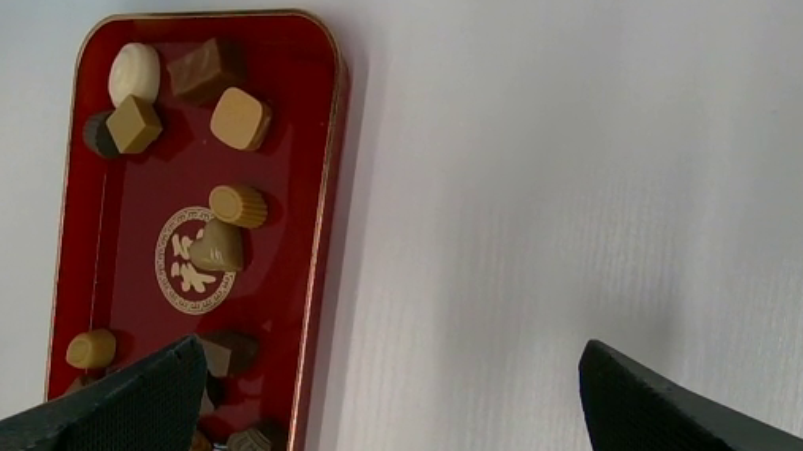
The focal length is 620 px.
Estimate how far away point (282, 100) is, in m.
0.291
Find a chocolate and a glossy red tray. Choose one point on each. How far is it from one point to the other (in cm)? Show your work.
Chocolate: pixel (211, 68), depth ≈ 28.9 cm
Glossy red tray: pixel (125, 206), depth ≈ 33.8 cm
Difference across the image ≈ 8.5 cm
Depth difference = 33.8 - 28.9 = 4.9 cm
Distance = sqrt(difference across the image^2 + depth difference^2) = sqrt(8.5^2 + 4.9^2) = 9.8 cm
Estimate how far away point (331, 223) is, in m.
0.282
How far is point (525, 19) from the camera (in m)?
0.244
